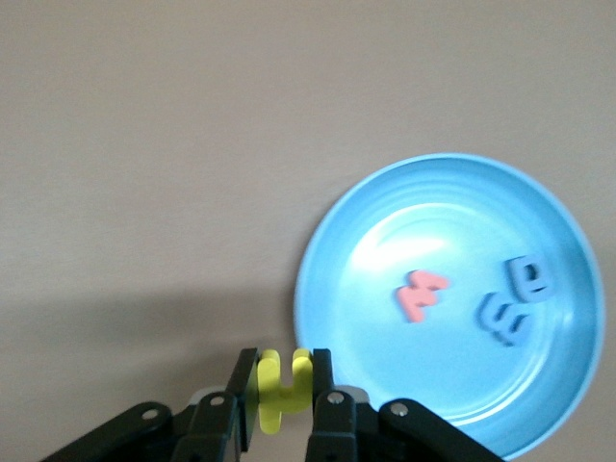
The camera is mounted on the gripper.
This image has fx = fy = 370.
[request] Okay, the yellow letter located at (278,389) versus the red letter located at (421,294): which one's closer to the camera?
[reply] Between the yellow letter located at (278,389) and the red letter located at (421,294), the one closer to the camera is the yellow letter.
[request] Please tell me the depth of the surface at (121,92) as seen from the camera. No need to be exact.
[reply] The depth at the surface at (121,92) is 25cm.
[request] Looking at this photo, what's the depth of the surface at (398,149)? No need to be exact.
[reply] Measured from the camera, the surface at (398,149) is 26cm away.
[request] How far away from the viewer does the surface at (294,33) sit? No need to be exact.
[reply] The z-distance from the camera to the surface at (294,33) is 27cm.
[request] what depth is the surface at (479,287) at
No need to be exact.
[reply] The depth at the surface at (479,287) is 25cm.
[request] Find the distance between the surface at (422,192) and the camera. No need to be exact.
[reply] In this image, the depth of the surface at (422,192) is roughly 25cm.
